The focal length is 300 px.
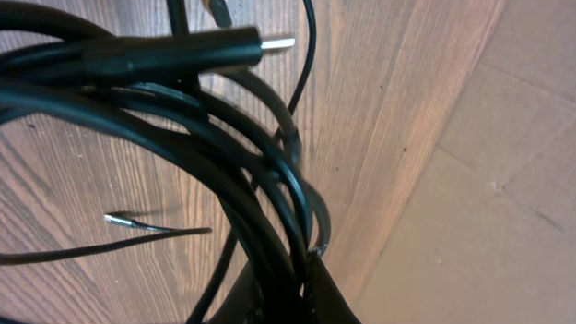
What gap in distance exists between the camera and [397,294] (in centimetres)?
67.6

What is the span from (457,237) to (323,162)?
0.29 m

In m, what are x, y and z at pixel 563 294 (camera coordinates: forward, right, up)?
(0.392, 0.366, -0.175)

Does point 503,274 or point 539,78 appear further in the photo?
point 503,274

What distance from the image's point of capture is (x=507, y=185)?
43.2 centimetres

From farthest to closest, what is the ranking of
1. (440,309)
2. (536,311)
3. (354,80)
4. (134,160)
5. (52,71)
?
(440,309) > (536,311) > (354,80) > (134,160) > (52,71)

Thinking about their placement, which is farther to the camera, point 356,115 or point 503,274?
point 503,274

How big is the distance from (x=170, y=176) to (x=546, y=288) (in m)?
0.52

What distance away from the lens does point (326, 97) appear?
34.9cm

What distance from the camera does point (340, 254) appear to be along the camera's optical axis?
1.994ft

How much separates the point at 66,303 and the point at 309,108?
1.231 feet

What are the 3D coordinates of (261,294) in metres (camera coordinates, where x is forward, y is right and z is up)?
(0.073, -0.007, -0.032)

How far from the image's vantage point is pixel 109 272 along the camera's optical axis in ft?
1.18

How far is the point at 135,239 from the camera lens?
349 mm

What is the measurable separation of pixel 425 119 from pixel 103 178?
43.6 centimetres

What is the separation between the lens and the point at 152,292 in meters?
0.42

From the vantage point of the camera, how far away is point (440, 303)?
0.57 meters

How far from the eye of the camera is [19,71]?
0.06 m

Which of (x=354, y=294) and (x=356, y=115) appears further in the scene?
(x=354, y=294)

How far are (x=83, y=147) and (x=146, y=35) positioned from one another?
0.373 feet

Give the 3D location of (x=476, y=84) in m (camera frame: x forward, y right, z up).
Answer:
(0.445, 0.284, 0.116)

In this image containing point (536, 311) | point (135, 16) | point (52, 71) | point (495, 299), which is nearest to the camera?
point (52, 71)

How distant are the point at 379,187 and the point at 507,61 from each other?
0.26m
